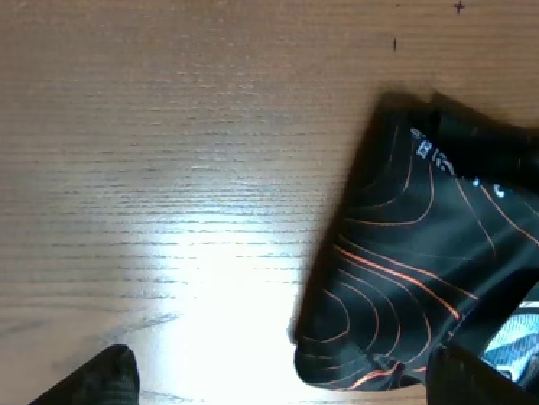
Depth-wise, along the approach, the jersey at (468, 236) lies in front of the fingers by 15 centimetres.
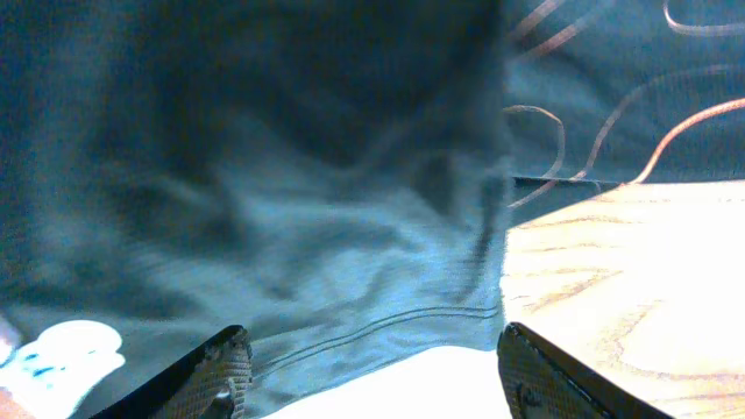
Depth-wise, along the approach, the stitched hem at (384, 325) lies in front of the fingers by 4 centimetres.
